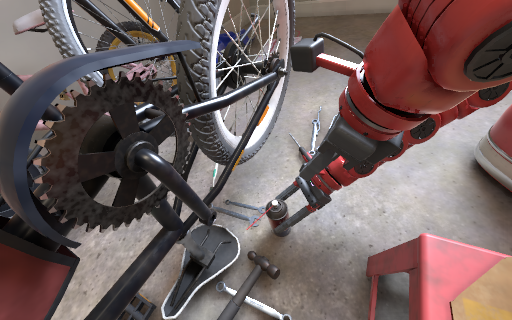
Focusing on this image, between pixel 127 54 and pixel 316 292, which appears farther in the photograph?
pixel 316 292

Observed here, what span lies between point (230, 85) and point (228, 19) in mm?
1527

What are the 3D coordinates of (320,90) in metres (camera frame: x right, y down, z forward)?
(0.294, -0.317, 0.969)

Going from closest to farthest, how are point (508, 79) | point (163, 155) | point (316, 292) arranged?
point (508, 79) < point (316, 292) < point (163, 155)

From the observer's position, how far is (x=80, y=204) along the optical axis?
6.70 inches

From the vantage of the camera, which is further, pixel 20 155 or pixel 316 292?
pixel 316 292

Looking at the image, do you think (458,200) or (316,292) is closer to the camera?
(316,292)

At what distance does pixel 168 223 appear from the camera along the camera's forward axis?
33.7 centimetres

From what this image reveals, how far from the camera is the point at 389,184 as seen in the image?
0.599 meters

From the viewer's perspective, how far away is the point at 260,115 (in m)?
0.428

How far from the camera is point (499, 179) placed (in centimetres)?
51.4

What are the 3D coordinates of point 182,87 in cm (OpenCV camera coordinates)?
(-10.4, -10.2, 30.0)

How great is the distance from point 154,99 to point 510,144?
0.720m

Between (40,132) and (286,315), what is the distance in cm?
121.5

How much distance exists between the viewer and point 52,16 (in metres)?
0.506

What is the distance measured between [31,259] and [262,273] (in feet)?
1.453

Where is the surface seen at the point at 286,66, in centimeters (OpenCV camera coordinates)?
(8.9, -27.4, 62.3)

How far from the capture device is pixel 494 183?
54.4cm

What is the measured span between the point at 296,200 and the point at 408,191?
0.300 metres

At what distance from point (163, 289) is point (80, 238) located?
0.379 metres

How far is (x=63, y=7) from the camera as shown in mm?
534

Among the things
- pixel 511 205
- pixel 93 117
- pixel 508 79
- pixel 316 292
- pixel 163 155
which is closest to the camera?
pixel 508 79

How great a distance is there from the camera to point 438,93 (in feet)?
0.457
